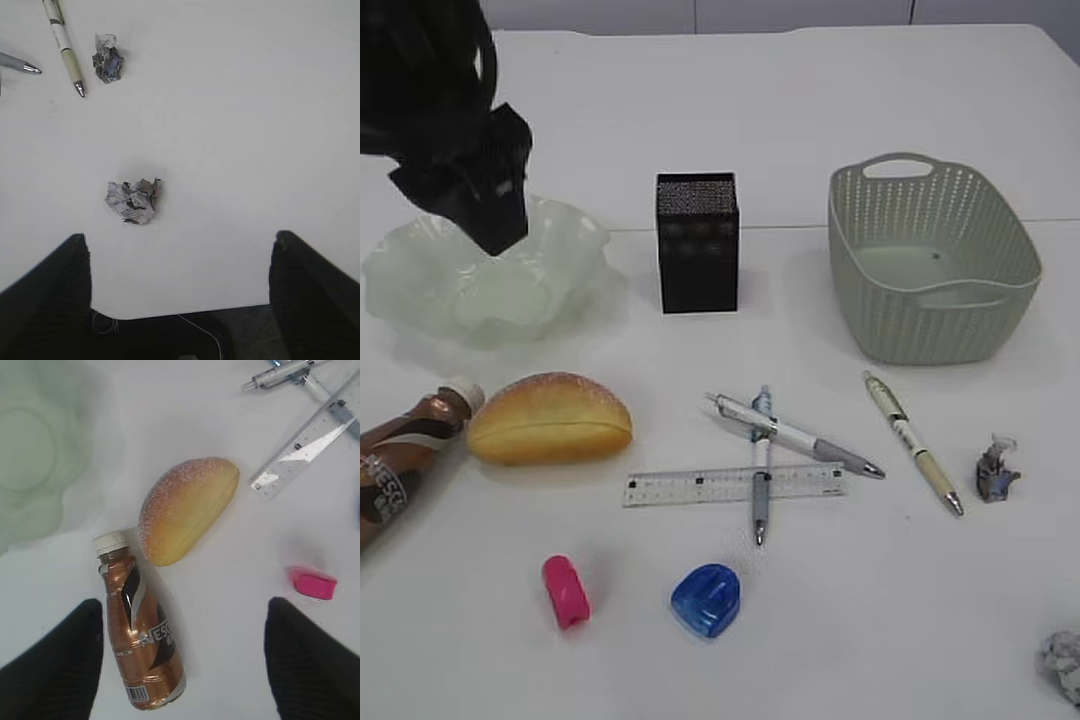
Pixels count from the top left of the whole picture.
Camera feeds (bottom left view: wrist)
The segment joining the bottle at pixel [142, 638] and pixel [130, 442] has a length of 19.4 cm.
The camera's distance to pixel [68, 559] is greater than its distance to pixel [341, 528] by 6.1 cm.
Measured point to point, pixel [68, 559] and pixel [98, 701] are 15.8 cm apart.
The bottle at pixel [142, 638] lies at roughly 33.3 cm from the camera.
